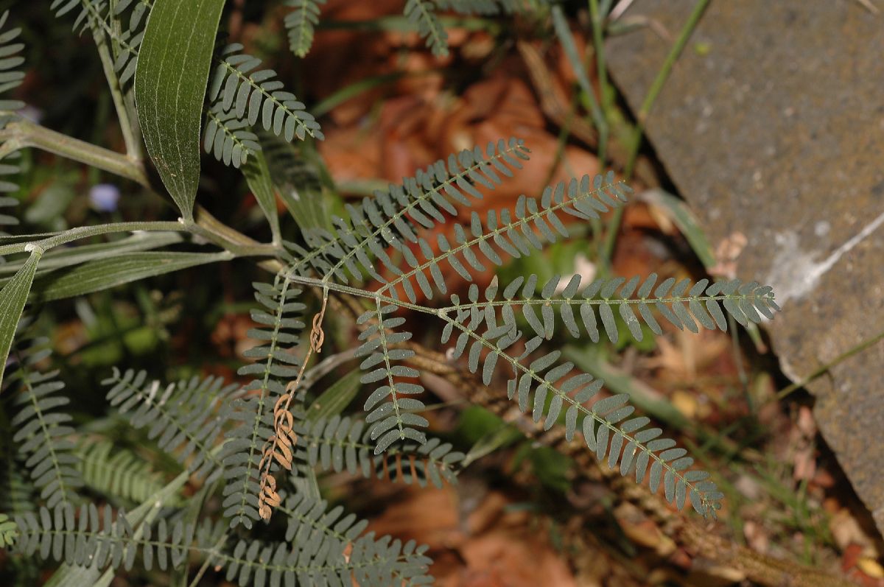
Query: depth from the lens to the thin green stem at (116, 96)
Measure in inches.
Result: 10.1 inches
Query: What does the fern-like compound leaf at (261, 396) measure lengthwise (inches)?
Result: 2.1 inches
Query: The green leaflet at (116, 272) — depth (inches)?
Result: 10.3 inches
